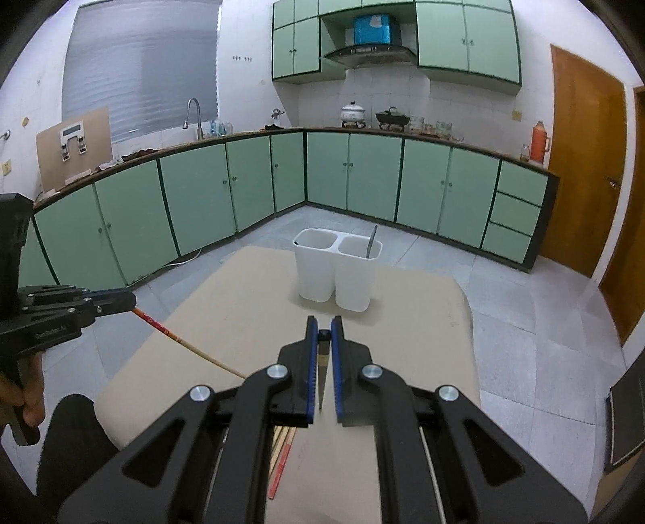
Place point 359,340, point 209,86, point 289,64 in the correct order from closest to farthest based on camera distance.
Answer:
point 359,340 < point 209,86 < point 289,64

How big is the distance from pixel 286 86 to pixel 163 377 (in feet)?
9.66

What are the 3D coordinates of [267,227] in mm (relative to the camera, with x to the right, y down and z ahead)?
(-477, -312, 2030)

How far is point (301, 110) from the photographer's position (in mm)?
2539

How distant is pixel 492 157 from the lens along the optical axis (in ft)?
4.15

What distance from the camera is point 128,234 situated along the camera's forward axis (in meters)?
1.13

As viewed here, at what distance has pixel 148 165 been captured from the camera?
1.10 m

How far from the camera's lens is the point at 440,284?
0.53 m

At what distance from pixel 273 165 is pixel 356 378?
82.01 inches

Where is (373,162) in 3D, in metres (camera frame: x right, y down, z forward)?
(0.396, -0.814, 1.842)

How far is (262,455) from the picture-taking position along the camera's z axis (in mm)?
48

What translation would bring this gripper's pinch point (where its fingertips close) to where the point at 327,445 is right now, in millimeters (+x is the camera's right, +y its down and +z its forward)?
(4, 188, 118)

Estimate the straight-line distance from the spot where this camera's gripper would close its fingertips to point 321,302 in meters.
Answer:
0.35

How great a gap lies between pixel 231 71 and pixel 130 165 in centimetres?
145.8

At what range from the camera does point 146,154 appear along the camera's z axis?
1.14 meters

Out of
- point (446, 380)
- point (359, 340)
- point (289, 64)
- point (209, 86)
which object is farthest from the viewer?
point (289, 64)

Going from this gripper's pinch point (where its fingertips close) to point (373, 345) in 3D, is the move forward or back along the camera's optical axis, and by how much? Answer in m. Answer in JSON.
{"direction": "forward", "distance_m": 0.259}

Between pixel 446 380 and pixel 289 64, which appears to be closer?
pixel 446 380

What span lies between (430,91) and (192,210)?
86.57 inches

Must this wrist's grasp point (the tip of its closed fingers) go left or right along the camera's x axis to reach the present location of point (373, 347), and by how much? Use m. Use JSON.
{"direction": "right", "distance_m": 0.080}

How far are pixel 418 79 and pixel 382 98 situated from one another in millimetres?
429

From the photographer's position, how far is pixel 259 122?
2.20 meters

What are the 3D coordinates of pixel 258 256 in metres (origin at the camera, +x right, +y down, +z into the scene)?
(-0.168, -0.019, 0.623)

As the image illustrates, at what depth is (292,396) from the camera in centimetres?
7.2

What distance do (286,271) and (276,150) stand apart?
167.0 cm

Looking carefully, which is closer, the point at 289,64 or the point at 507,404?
the point at 507,404
